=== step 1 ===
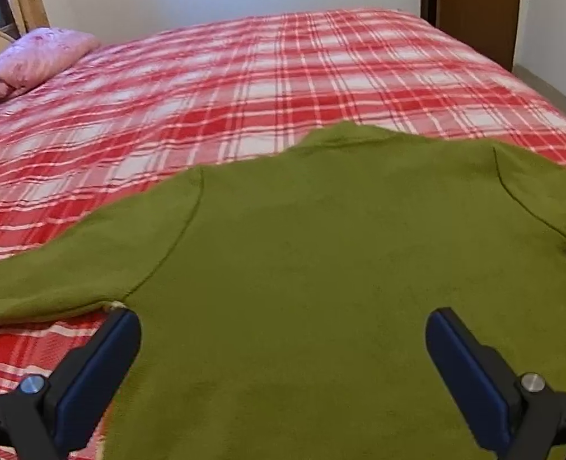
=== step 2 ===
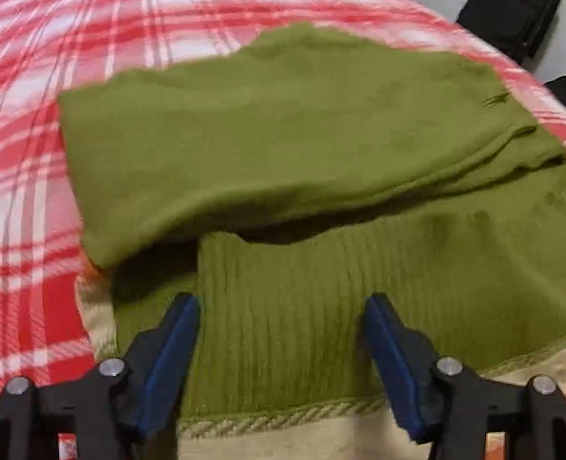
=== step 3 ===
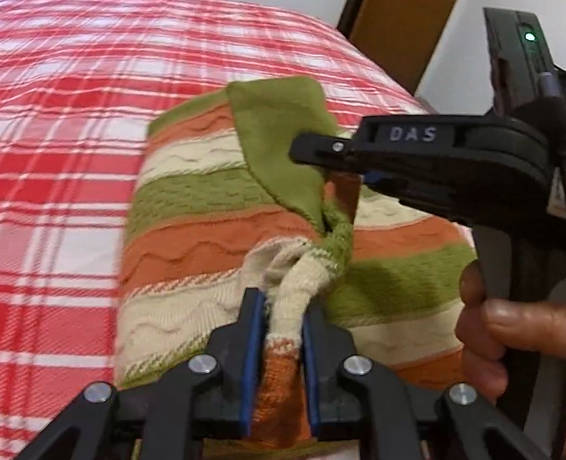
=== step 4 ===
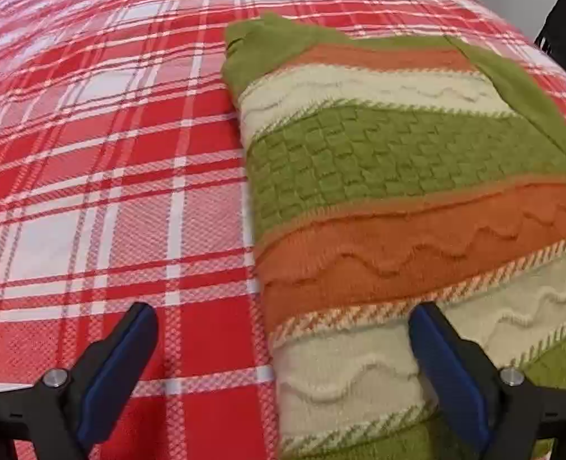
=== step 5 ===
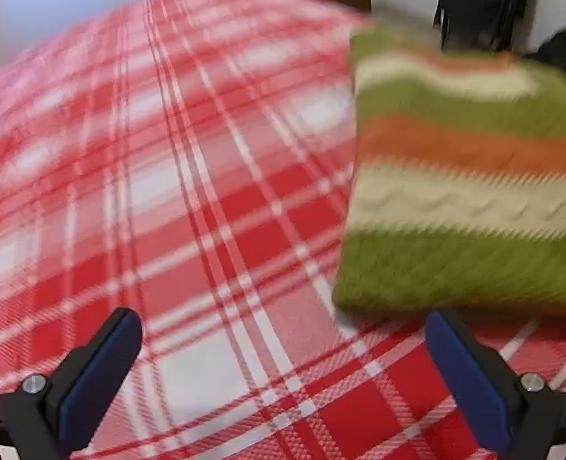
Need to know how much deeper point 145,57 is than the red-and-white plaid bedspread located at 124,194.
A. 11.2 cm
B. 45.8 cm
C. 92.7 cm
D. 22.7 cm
D.
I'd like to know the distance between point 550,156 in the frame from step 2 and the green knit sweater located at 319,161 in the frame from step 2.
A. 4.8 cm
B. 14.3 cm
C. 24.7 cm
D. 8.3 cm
C.
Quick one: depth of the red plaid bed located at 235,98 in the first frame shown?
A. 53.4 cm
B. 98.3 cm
A.
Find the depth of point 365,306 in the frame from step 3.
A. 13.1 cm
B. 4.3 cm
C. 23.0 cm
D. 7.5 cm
C.
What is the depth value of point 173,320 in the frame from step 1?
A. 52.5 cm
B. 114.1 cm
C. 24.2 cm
C.
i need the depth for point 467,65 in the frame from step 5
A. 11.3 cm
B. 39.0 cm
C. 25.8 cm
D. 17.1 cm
C.
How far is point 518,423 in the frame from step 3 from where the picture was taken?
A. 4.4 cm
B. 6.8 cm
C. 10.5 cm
C.
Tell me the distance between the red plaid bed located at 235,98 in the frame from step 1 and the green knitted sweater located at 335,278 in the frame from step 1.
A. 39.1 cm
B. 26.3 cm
A.
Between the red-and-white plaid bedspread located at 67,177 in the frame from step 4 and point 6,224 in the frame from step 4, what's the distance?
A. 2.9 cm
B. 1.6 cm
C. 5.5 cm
C.
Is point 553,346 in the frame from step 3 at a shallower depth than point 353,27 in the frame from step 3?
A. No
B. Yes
B.
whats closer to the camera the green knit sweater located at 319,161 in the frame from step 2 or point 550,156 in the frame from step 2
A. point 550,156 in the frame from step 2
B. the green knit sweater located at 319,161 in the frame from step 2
B.
